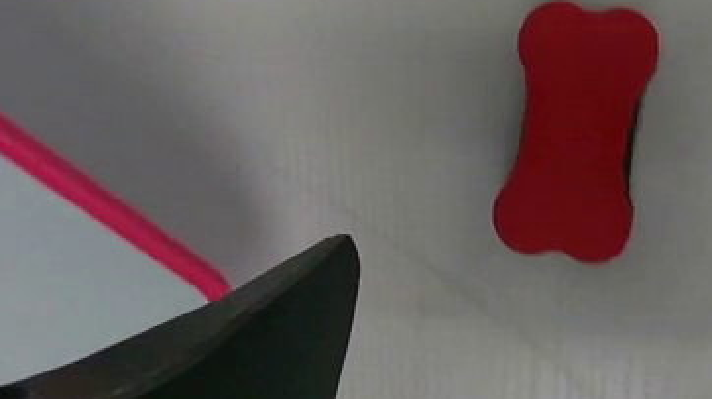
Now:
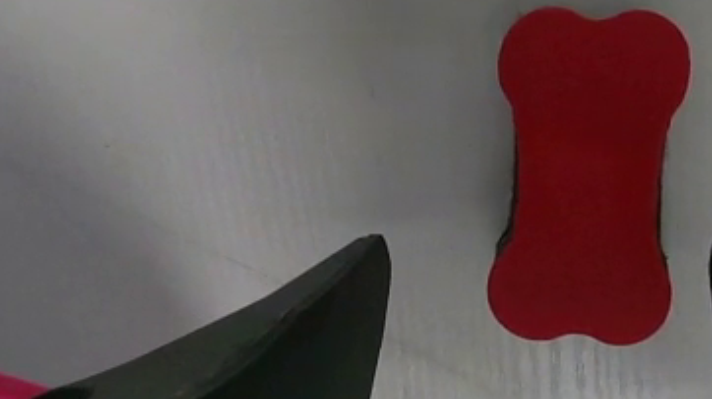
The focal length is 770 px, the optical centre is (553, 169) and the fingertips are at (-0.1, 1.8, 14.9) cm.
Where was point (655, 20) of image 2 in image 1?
[636, 17]
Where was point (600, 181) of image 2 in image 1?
[586, 130]
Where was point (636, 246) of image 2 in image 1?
[609, 183]
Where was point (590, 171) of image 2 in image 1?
[579, 121]
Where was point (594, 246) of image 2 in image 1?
[577, 179]
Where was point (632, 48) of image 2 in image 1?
[617, 34]
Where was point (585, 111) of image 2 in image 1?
[578, 76]
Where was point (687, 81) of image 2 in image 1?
[656, 63]
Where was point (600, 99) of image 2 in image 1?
[590, 68]
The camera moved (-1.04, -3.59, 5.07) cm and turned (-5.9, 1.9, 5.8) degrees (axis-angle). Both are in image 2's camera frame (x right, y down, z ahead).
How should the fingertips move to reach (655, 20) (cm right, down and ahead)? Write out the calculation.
In image 1: (636, 17)
Lens distortion: small
Corrected for the turn = (636, 17) rotated by (5.9, -1.9, -5.8) degrees = (592, -73)
Shift in y = -73 − 20 = -93 px
Pixels from centre = -73 − 169 = -242 px
Depth = (focal length × move down − pixels from centre × move ahead) ÷ shift = (770 × (-3.59) − (-242) × 5.07) ÷ (-93) = (-2764.3 − (-1226.94)) ÷ (-93) = -1537.36 ÷ (-93) = 16.5 cm
Right of the camera = (x − centre x) × depth ÷ focal length = (655 − 553) × 16.5 ÷ 770 = 2.2 cm
Down from the camera = (y − centre y) × depth ÷ focal length = (20 − 169) × 16.5 ÷ 770 = -3.2 cm
From the fingertips = (right, down, depth) − fingertips = (2.2, -3.2, 16.5) − (-0.1, 1.8, 14.9) = (2.3, -5.0, 1.6) cm
Between the fingers? no
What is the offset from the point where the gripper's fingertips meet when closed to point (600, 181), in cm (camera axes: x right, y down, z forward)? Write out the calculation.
In image 1: (586, 130)
Lens distortion: small
Corrected for the turn = (586, 130) rotated by (5.9, -1.9, -5.8) degrees = (552, 48)
Shift in y = 48 − 181 = -133 px
Pixels from centre = 48 − 169 = -121 px
Depth = (focal length × move down − pixels from centre × move ahead) ÷ shift = (770 × (-3.59) − (-121) × 5.07) ÷ (-133) = (-2764.3 − (-613.47)) ÷ (-133) = -2150.83 ÷ (-133) = 16.2 cm
Right of the camera = (x − centre x) × depth ÷ focal length = (600 − 553) × 16.2 ÷ 770 = 1.0 cm
Down from the camera = (y − centre y) × depth ÷ focal length = (181 − 169) × 16.2 ÷ 770 = 0.3 cm
From the fingertips = (right, down, depth) − fingertips = (1.0, 0.3, 16.2) − (-0.1, 1.8, 14.9) = (1.1, -1.5, 1.3) cm
Between the fingers? no
